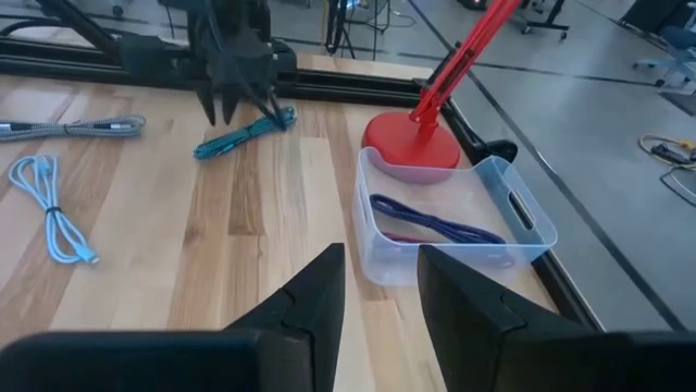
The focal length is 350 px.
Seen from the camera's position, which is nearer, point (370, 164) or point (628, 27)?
point (370, 164)

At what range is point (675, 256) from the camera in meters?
1.858

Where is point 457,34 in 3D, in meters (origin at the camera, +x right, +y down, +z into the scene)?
(1.140, -1.714, 3.691)

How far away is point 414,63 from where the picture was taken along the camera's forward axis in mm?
3017

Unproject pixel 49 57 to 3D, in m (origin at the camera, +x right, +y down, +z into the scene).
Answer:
(-0.433, -0.203, 0.506)

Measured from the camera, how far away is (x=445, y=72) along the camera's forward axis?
463 mm

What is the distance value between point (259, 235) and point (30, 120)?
0.330 m

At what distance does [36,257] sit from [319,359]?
0.371m

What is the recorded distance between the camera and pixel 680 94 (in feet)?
11.843

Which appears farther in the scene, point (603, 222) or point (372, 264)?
point (603, 222)

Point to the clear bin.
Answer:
(457,228)

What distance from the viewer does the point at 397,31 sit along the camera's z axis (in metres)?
3.460

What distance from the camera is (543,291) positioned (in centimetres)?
39.6

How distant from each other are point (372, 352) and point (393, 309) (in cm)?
4.9

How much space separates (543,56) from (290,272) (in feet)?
13.830

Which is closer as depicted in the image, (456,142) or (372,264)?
(372,264)

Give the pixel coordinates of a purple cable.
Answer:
[429,222]

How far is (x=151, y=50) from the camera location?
345mm

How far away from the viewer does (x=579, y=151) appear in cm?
245.0
